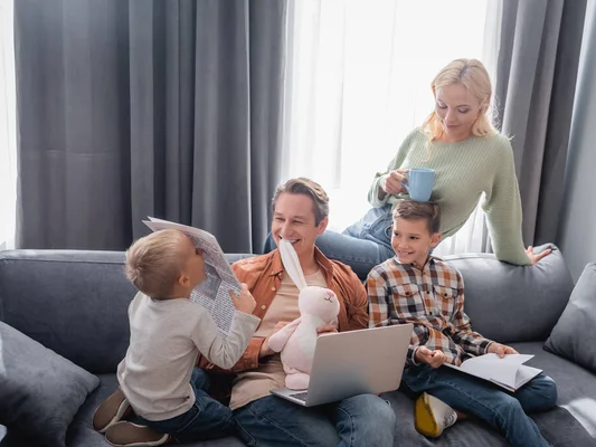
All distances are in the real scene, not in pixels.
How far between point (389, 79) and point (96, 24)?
1335 mm

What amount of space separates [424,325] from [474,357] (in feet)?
0.71

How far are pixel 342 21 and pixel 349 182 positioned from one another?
76 cm

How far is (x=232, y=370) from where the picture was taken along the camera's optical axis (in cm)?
170

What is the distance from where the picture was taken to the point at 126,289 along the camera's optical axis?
5.99 ft

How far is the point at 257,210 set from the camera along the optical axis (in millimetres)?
2441

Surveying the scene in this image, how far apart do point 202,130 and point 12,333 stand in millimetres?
1051

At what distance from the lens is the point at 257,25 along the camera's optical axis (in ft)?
7.43

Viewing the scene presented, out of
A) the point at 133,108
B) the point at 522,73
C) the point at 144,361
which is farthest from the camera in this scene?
the point at 522,73

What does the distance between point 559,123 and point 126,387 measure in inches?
96.9

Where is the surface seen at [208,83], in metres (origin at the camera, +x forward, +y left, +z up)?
(2.19, 0.36, 0.57)

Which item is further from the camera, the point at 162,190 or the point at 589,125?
the point at 589,125

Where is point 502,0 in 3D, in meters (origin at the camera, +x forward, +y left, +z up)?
(2.67, -1.01, 1.10)

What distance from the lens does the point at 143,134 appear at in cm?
216

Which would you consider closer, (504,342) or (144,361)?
(144,361)

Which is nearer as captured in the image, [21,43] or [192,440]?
[192,440]

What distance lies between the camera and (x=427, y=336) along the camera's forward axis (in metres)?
1.85

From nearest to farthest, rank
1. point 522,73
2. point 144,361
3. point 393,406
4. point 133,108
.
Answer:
point 144,361
point 393,406
point 133,108
point 522,73

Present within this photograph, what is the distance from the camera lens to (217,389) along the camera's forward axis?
1.72 meters

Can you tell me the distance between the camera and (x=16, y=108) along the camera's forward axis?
2065 mm

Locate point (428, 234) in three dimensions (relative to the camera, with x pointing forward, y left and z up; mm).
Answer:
(1883, -455, -37)

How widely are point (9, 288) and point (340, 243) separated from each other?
3.78 ft

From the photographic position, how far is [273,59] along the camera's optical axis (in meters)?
2.31
